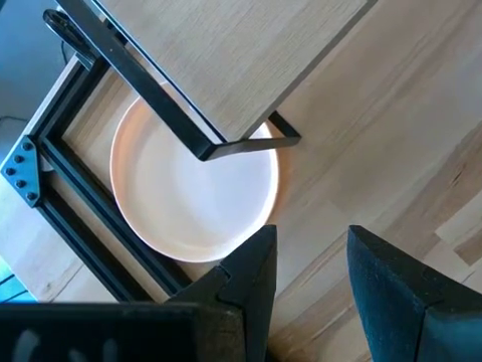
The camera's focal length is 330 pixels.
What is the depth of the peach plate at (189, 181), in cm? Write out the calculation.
True span ≈ 18.4 cm
Opposite edges: (109, 160), (267, 220)
Apparent span = √((267 − 109)² + (220 − 160)²) = 169 px
Distance from the camera = focal length × true span / apparent span = 330 × 18.4 / 169 = 35.9 cm
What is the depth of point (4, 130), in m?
1.47
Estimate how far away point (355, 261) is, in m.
0.09
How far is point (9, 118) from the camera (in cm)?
145.9
